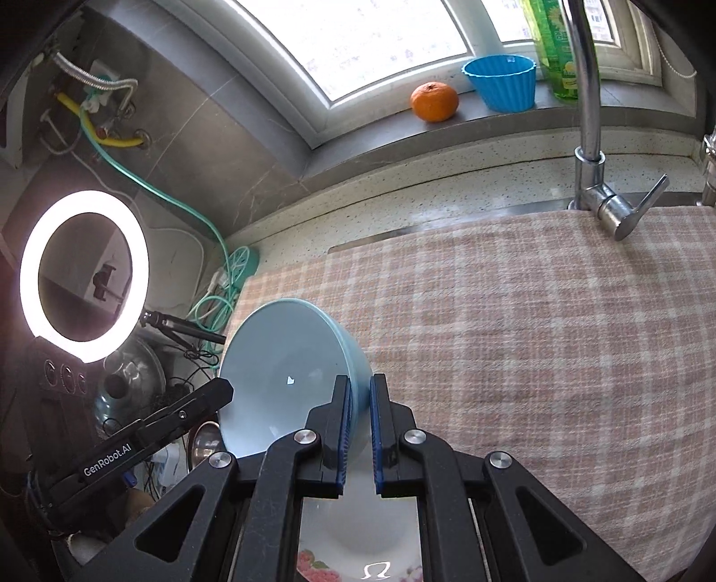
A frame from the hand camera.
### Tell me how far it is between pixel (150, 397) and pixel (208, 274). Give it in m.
0.38 m

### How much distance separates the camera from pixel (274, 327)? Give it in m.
0.16 m

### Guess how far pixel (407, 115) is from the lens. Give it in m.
0.39 m

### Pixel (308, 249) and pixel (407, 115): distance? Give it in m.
0.31 m

